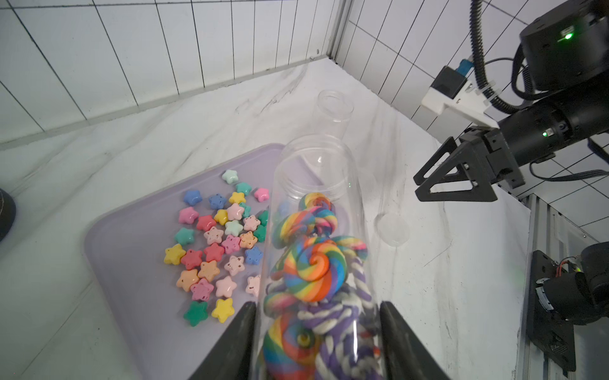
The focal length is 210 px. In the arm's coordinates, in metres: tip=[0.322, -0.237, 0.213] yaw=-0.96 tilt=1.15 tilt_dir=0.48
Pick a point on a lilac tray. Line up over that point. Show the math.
Lilac tray: at (127, 239)
Where the gripper would land: (315, 311)
Error right in the image ≈ -0.183 m
Error up in the image ≈ 0.096 m
Image right, in the arm's axes = (cos(yaw), sin(yaw)) = (cos(-0.96), sin(-0.96)) = (0.574, -0.819)
Image up, in the arm's axes = (-sin(yaw), cos(yaw)) = (0.819, 0.574)
Move = error right × image right + error up × image up = -0.183 × (0.574, -0.819) + 0.096 × (0.819, 0.574) = (-0.026, 0.205) m
New position = tip + move = (0.322, -0.237) + (-0.026, 0.205) = (0.296, -0.032) m
Distance to move = √((-0.026)² + 0.205²) = 0.207 m
Lined up before the move (within 0.02 m)? 0.207 ≥ 0.02, so no
